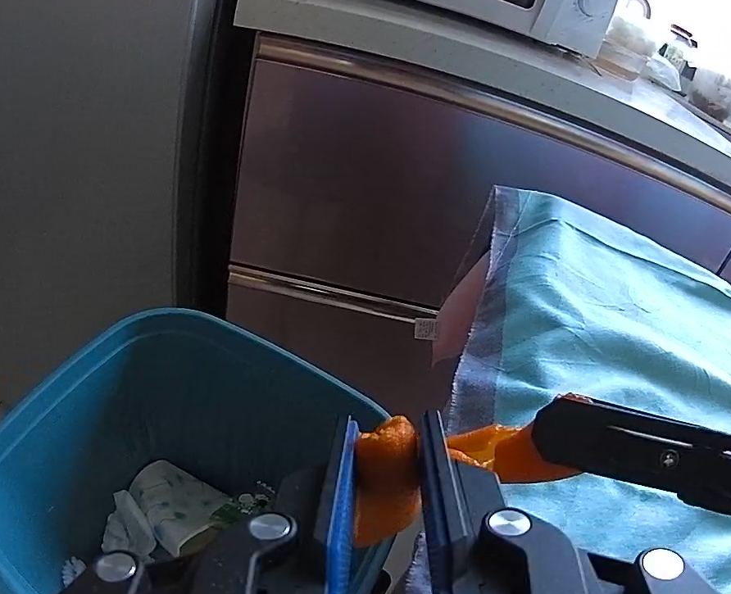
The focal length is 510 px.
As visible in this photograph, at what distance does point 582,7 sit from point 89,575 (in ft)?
2.693

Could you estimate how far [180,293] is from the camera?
637 millimetres

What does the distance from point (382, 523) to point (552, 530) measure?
53 mm

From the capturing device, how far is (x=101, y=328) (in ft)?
2.160

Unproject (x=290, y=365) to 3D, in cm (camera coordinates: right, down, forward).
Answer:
(-4.2, 3.8, 27.9)

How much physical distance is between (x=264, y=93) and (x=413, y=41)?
180 mm

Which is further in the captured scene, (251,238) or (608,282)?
(251,238)

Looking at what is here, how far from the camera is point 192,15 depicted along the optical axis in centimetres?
40.4

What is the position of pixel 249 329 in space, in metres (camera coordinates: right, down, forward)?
(-0.179, 0.050, 0.764)

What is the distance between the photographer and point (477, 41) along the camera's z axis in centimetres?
52.6

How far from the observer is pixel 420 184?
0.607m

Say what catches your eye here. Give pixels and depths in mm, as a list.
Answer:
- grey fridge (36, 58): 415 mm
- blue plastic trash bin (69, 427): 242 mm

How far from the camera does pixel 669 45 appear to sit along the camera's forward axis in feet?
3.068

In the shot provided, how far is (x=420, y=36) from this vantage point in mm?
494

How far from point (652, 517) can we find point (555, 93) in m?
0.482

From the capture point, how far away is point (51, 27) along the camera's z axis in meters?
0.395

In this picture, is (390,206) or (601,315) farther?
(390,206)

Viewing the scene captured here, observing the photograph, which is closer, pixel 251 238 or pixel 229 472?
pixel 229 472
